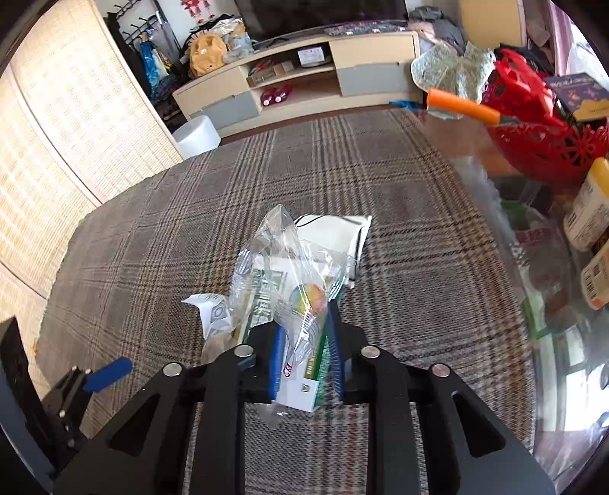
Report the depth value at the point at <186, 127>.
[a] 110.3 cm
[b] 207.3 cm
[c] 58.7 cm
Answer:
[a]
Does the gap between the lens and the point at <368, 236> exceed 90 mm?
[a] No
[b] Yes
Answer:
[b]
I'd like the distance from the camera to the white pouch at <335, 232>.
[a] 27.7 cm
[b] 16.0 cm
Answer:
[b]
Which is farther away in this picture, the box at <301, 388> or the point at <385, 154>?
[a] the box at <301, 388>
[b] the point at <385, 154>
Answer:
[b]
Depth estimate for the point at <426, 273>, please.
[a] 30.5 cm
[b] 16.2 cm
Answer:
[b]
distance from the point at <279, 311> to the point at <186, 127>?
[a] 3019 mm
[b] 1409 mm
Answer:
[b]
